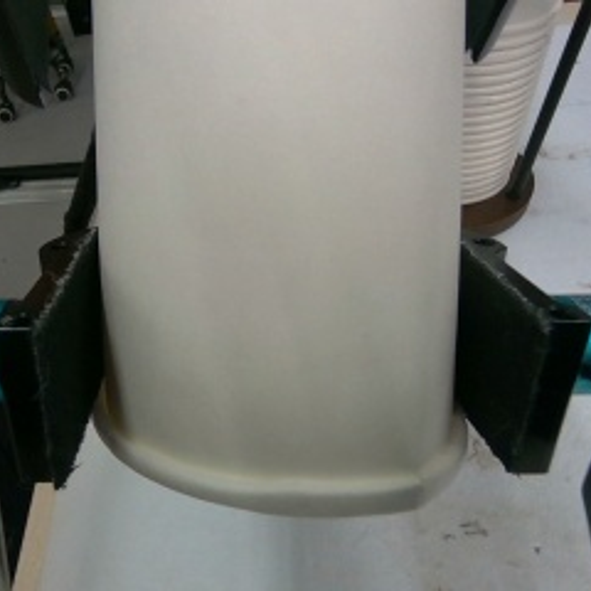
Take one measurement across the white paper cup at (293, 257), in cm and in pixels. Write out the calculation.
Physical span ≈ 5.0 cm
Endpoints: (103, 259), (460, 257)
Apparent span = √((460 − 103)² + (259 − 257)²) = 357 px
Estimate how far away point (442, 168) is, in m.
0.07
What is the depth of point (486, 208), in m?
0.29
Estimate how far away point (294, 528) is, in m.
0.20
